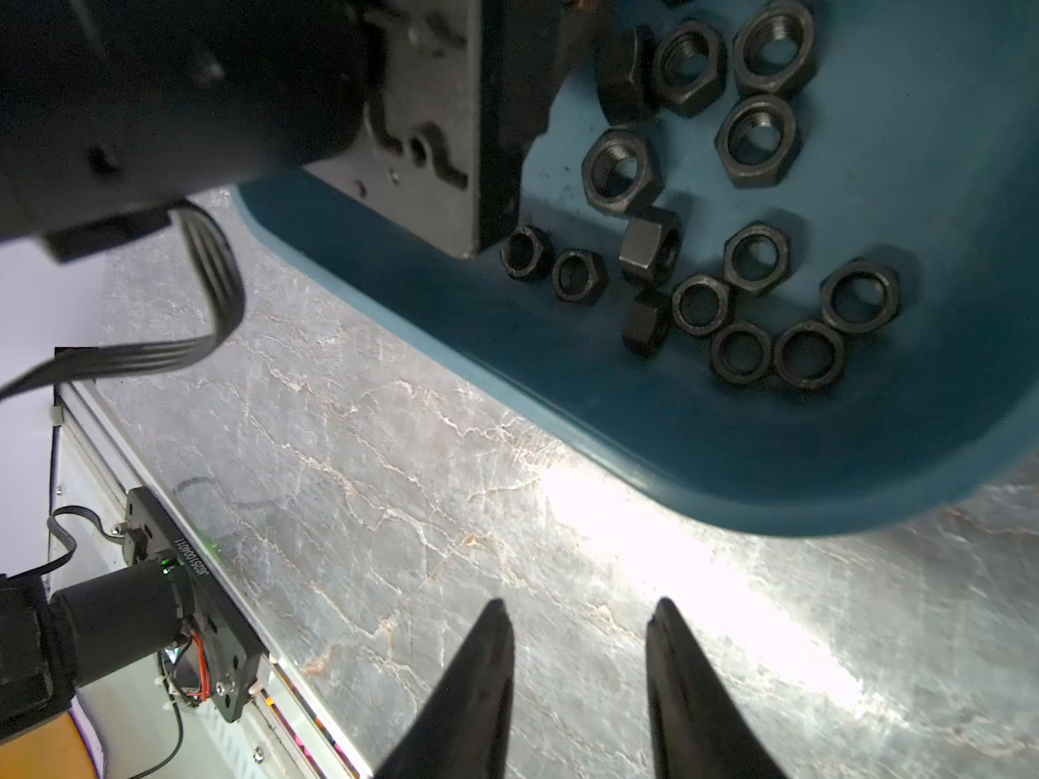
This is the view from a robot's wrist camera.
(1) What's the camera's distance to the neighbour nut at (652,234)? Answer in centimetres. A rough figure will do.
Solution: 13 cm
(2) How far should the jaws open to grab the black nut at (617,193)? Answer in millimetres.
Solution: 24 mm
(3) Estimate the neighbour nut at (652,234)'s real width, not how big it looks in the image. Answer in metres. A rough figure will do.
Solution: 0.02 m
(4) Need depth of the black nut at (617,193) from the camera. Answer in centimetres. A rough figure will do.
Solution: 15 cm
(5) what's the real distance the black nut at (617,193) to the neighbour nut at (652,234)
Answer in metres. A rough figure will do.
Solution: 0.03 m
